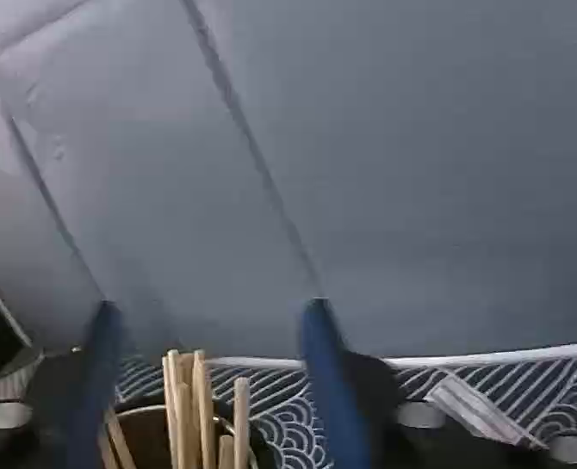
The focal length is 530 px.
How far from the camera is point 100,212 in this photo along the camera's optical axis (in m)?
0.394

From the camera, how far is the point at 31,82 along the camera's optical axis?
1.105 feet

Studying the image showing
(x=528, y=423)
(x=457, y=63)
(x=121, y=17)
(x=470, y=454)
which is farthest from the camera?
(x=528, y=423)

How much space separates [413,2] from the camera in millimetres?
237

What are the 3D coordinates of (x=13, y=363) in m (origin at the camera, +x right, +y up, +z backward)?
(-0.314, -0.158, -0.545)

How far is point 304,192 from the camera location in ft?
1.062

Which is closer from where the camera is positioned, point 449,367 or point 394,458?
point 394,458

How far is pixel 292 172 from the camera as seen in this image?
12.50 inches

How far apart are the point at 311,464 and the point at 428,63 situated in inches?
10.48

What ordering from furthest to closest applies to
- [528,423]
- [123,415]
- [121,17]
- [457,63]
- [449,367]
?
[449,367]
[528,423]
[121,17]
[457,63]
[123,415]

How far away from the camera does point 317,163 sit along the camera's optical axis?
309mm

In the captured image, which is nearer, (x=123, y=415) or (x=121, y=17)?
(x=123, y=415)

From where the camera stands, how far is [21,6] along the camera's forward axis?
0.300 metres

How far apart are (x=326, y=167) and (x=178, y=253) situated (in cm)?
14.5

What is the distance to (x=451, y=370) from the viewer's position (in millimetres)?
371

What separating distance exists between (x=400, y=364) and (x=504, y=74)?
0.231 m

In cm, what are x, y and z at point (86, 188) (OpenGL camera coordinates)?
(-15.4, 3.4, -38.2)

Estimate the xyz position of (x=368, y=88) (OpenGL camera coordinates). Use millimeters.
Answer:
(44, 76, -271)

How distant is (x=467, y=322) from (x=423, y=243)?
2.99 inches

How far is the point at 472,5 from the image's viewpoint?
0.229 metres

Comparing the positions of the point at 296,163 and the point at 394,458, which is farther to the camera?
the point at 296,163

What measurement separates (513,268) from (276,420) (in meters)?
0.205

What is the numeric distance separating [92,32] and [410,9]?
0.634ft
